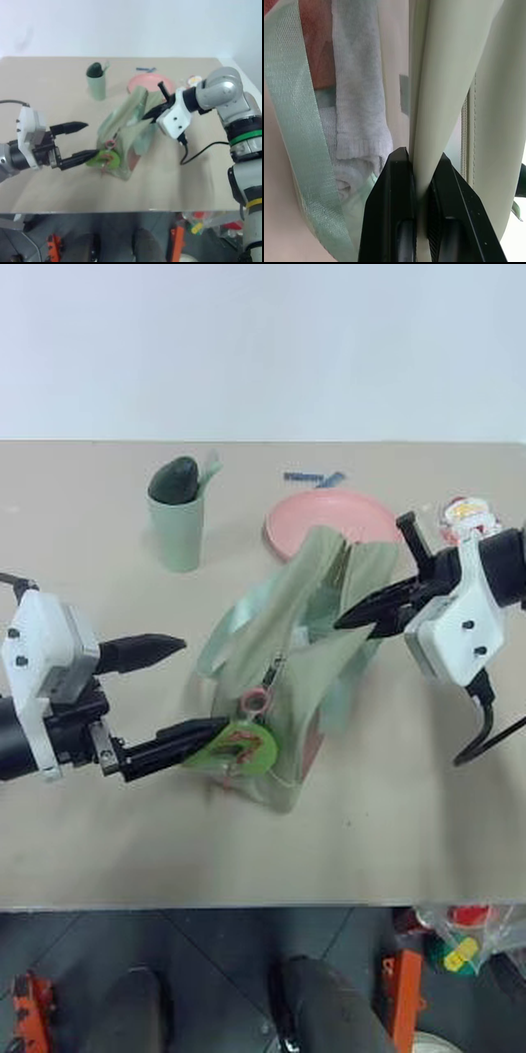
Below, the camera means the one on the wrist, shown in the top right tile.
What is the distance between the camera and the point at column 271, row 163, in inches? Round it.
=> Roughly 7 inches
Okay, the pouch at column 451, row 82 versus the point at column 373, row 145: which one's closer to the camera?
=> The pouch at column 451, row 82
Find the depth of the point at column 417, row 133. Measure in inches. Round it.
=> Roughly 3 inches
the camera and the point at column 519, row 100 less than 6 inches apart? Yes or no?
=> Yes
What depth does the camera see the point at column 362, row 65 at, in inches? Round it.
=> Roughly 6 inches
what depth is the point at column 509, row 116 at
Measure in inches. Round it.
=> Roughly 4 inches
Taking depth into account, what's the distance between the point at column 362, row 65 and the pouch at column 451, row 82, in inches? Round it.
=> Roughly 4 inches
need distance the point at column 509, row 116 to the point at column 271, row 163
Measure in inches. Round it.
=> Roughly 7 inches
